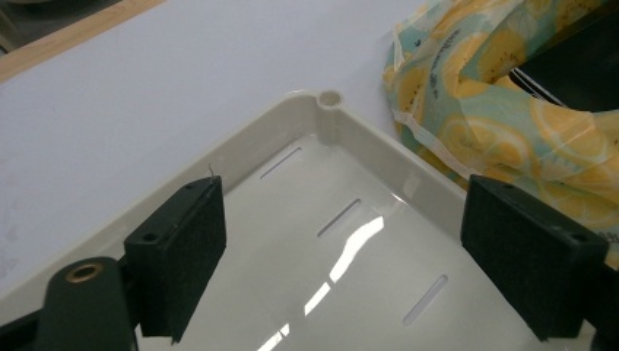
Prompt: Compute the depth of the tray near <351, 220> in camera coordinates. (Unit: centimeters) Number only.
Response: 18.9

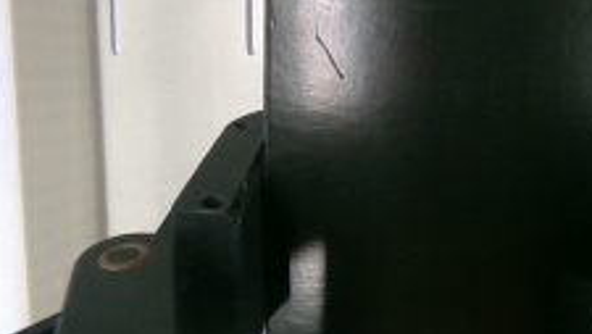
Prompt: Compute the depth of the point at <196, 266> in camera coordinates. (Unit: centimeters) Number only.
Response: 7.5

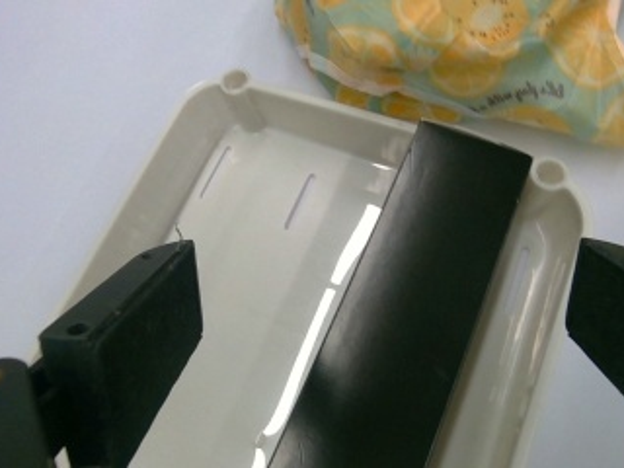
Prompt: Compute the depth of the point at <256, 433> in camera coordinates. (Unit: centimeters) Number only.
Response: 20.0

